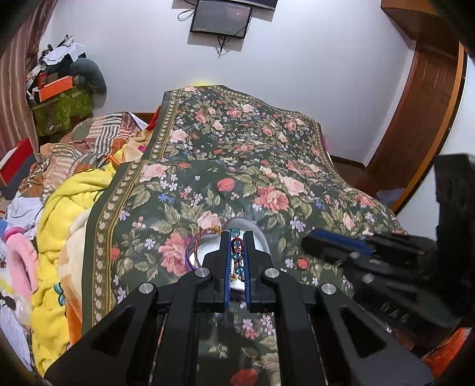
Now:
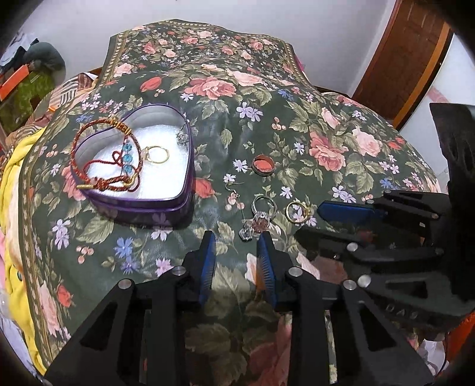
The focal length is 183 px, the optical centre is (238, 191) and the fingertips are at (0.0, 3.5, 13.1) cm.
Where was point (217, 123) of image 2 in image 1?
[277, 233]
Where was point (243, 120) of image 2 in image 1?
[293, 231]
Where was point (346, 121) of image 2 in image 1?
[359, 222]
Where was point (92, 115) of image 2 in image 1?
[173, 198]
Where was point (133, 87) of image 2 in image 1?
[209, 181]
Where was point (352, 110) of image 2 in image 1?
[365, 212]
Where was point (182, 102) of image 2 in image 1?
[254, 212]
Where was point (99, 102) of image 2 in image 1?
[177, 184]
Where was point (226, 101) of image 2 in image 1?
[284, 215]
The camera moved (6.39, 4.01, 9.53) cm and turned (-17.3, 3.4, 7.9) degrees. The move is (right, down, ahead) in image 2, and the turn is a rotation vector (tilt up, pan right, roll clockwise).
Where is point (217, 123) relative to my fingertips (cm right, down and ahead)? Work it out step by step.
In image 1: (277, 233)
Lens distortion: small
Corrected for the turn = (277, 233) rotated by (17.3, -3.4, -7.9) degrees = (267, 172)
Shift in x = 267 − 217 = 50 px
Pixels from centre = 267 − 238 = 29 px
Depth = (focal length × move right − pixels from centre × move ahead) ÷ shift = (183 × 6.39 − 29 × 9.53) ÷ 50 = (1169.37 − 276.37) ÷ 50 = 893 ÷ 50 = 17.9 cm
Right of the camera ≈ -2.2 cm
Down from the camera ≈ -7.0 cm
Offset = (right, down, depth) − fingertips = (-2.2, -7.0, 17.9) − (0.0, 3.5, 13.1) = (-2.2, -10.5, 4.8) cm
Between the fingers? no
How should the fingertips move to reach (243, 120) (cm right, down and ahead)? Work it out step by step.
In image 1: (293, 231)
Lens distortion: too large to triangulate
Estimated depth ≈ 17.6 cm
Right of the camera ≈ 0.6 cm
Down from the camera ≈ -7.1 cm
Offset = (right, down, depth) − fingertips = (0.6, -7.1, 17.6) − (0.0, 3.5, 13.1) = (0.6, -10.6, 4.5) cm
Between the fingers? no
